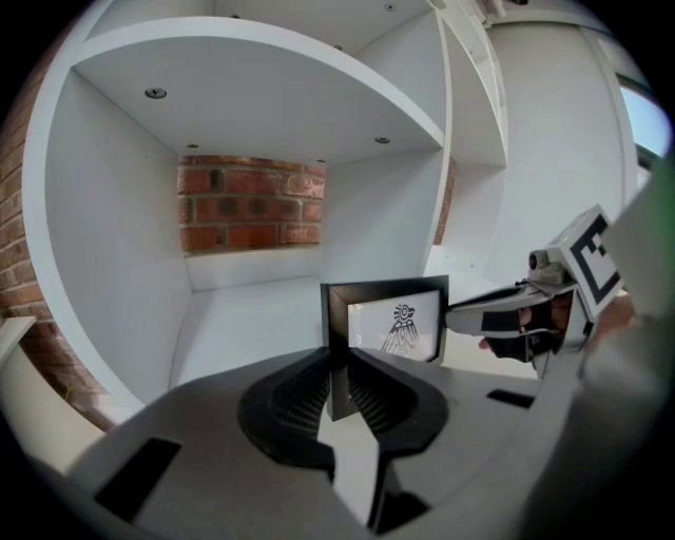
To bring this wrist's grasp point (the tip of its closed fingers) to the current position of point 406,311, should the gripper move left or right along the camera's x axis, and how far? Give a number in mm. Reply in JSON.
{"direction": "right", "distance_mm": 51}

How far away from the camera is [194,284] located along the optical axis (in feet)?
0.75

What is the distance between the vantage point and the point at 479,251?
1.913 ft

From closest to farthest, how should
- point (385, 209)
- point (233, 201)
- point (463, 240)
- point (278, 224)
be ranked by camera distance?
point (385, 209), point (233, 201), point (278, 224), point (463, 240)

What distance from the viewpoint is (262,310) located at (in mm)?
224

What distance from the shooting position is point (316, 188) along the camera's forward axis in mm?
376

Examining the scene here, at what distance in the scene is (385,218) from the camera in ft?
0.60

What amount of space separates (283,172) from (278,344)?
0.35 metres

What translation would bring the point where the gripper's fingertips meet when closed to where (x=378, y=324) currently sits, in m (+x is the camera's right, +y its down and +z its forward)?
(0.023, -0.012, 0.008)

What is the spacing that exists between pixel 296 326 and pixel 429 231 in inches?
7.68

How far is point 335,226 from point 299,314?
161 millimetres

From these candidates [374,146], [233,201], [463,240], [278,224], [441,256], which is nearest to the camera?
[374,146]

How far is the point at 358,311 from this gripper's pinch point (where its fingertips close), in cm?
2.5

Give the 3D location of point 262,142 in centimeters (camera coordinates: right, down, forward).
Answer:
(-9.2, -15.5, 15.1)

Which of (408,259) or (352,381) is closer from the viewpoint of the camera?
(352,381)

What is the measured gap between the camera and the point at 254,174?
0.29m

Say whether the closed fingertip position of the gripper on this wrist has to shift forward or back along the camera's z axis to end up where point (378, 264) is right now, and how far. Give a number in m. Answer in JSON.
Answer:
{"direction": "forward", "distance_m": 0.092}

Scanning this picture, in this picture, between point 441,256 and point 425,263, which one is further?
point 441,256

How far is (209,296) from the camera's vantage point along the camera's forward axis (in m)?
0.23

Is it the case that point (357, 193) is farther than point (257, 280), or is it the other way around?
point (257, 280)

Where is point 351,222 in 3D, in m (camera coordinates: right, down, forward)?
(0.021, -0.074, 0.236)

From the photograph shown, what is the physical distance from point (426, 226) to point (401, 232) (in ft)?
0.10

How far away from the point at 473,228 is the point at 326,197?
71.5 cm

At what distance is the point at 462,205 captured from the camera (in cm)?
61.1

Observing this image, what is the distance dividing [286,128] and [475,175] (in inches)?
33.48

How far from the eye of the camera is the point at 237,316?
202 millimetres

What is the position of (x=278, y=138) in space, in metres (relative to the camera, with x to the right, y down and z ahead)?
(-0.066, -0.148, 0.142)
